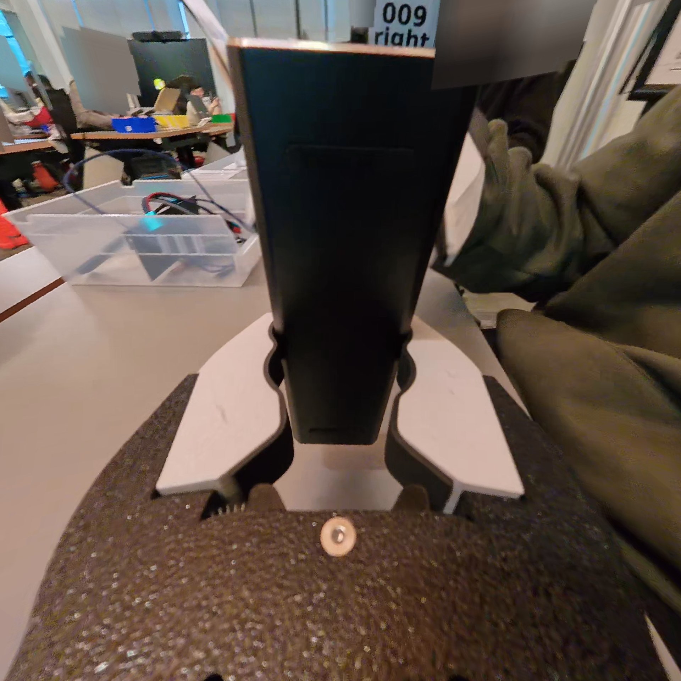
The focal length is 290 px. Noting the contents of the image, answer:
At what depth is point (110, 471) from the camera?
0.206ft

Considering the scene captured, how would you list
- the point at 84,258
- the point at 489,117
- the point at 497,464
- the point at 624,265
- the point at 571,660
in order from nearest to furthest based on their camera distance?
the point at 571,660 < the point at 497,464 < the point at 624,265 < the point at 84,258 < the point at 489,117

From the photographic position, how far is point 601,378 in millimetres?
211

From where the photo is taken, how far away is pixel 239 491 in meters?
0.06

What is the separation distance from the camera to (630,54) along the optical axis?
8.303 feet

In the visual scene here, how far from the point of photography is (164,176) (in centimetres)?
72.7

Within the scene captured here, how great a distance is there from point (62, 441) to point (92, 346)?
0.13 meters

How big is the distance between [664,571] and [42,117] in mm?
5607

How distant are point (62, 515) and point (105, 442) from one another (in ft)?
0.17

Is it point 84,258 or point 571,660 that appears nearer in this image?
point 571,660

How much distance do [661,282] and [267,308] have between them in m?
0.38

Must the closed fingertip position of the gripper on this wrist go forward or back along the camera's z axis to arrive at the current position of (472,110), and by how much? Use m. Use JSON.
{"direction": "back", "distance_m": 0.084}

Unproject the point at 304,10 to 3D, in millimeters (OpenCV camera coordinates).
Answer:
(-621, -5745, 4974)

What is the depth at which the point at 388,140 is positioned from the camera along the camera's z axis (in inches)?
2.45

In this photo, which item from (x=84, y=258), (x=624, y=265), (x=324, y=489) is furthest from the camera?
(x=84, y=258)

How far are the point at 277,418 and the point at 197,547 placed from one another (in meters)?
0.03

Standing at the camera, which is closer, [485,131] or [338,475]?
[485,131]

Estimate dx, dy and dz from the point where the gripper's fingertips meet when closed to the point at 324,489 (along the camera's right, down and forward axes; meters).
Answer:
(-0.010, 0.111, 0.050)

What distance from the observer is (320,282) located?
8.9 centimetres

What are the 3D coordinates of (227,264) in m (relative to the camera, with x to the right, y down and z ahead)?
(-0.153, -0.103, 0.386)

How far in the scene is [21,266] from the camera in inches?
18.89

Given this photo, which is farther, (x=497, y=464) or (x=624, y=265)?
(x=624, y=265)

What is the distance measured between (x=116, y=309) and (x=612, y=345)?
522mm

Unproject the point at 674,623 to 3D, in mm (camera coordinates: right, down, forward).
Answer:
(197, 167, 169)

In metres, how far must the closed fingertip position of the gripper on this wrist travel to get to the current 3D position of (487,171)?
0.20

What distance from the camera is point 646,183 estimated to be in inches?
10.07

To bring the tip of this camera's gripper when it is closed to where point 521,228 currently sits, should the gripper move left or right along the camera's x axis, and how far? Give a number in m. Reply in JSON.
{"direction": "right", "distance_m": 0.178}
